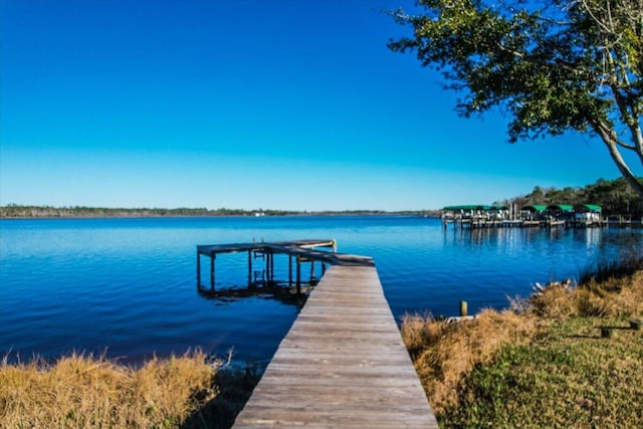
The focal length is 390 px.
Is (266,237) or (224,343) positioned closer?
(224,343)

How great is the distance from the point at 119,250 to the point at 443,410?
3900 cm

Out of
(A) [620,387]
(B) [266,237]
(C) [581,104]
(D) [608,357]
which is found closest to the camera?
(A) [620,387]

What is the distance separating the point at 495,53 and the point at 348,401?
33.9 ft

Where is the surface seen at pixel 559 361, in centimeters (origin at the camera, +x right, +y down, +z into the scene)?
(384, 237, 623)

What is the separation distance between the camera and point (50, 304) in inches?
637

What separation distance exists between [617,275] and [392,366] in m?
11.1

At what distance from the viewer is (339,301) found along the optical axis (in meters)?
8.43

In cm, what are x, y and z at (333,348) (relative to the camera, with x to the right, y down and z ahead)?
(16, 183, 527)

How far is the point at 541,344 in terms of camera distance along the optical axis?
23.4ft

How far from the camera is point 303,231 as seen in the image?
244 ft

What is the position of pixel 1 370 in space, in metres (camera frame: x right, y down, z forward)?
(-5.38, 2.62, 6.47)

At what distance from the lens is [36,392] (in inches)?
233

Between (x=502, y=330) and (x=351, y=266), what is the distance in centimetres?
704

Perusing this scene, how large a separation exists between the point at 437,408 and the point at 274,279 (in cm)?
1824

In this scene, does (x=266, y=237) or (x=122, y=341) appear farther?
(x=266, y=237)

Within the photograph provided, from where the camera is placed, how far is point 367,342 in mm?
5566

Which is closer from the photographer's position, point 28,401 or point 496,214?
point 28,401

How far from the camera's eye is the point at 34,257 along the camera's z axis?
31906 mm

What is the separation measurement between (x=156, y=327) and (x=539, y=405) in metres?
11.5

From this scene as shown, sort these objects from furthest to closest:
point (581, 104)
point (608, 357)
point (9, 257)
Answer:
point (9, 257) → point (581, 104) → point (608, 357)

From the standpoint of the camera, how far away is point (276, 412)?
3434 millimetres

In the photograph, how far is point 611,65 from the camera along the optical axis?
9.30 meters
